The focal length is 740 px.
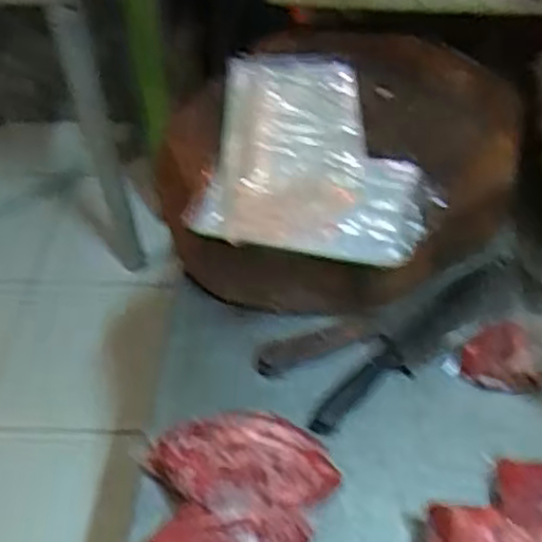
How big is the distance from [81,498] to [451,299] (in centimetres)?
90.7

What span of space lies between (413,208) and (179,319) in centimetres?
27.6

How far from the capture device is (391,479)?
0.664m

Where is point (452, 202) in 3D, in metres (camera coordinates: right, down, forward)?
(0.190, -0.072, 0.765)

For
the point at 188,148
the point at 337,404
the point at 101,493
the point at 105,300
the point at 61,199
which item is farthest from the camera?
the point at 61,199

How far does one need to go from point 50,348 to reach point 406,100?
997 millimetres

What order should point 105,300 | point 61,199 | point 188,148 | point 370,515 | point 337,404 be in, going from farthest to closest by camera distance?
point 61,199
point 105,300
point 188,148
point 337,404
point 370,515

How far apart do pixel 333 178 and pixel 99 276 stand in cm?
103.6

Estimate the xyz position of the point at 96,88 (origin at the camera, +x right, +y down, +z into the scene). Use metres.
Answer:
(-0.456, -0.479, 1.946)

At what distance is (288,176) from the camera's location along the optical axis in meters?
0.764

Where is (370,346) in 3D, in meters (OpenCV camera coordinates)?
(0.102, 0.077, 0.753)

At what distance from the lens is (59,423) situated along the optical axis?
4.746 ft

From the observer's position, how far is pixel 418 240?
2.376ft

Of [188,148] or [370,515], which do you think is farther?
[188,148]

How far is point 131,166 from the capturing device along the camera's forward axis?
7.039 ft

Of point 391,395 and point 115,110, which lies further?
point 115,110

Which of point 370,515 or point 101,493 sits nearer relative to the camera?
point 370,515

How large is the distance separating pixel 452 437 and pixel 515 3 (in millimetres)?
615

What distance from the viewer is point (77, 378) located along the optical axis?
60.03 inches

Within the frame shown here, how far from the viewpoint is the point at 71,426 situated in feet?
4.717

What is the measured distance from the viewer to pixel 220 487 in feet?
1.951

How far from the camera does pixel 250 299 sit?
79.2 cm

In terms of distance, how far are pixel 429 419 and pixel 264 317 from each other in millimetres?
203
